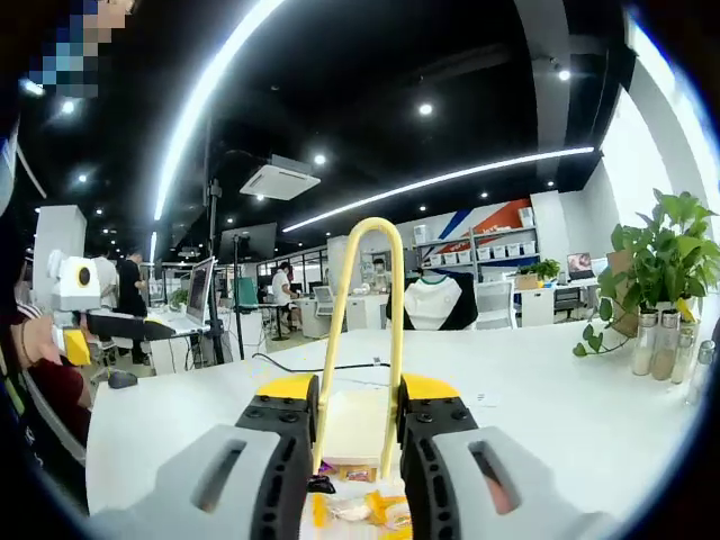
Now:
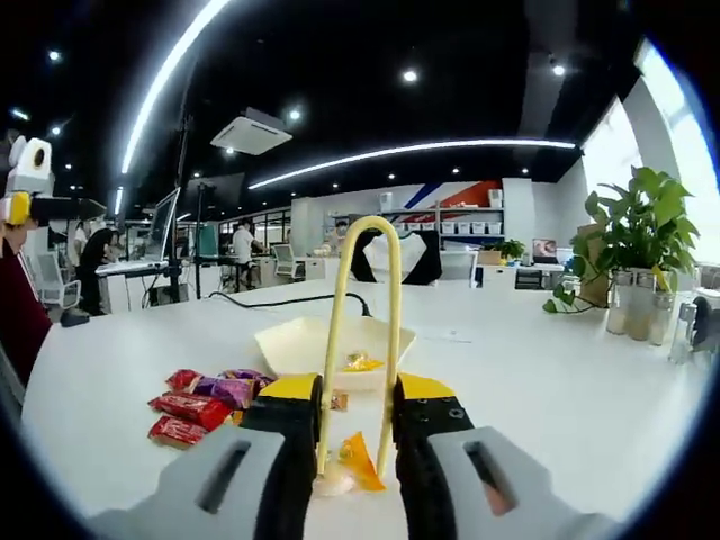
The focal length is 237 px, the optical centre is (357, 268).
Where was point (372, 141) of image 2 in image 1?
[399, 176]
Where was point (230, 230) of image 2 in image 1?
[268, 271]
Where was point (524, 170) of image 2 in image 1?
[550, 183]
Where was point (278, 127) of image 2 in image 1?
[305, 172]
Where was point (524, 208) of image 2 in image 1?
[555, 222]
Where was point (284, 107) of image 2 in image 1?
[308, 153]
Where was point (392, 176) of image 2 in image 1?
[423, 207]
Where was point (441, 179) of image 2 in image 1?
[471, 205]
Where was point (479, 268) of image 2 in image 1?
[517, 294]
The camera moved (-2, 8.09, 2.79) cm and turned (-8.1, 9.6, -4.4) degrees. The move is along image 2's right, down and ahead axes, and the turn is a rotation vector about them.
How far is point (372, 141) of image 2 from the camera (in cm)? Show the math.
In image 1: (399, 176)
Lens distortion: too large to triangulate
Estimated depth ≈ 360.8 cm
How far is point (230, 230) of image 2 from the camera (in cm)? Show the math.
In image 1: (268, 271)
Lens distortion: too large to triangulate
Estimated depth ≈ 511.1 cm
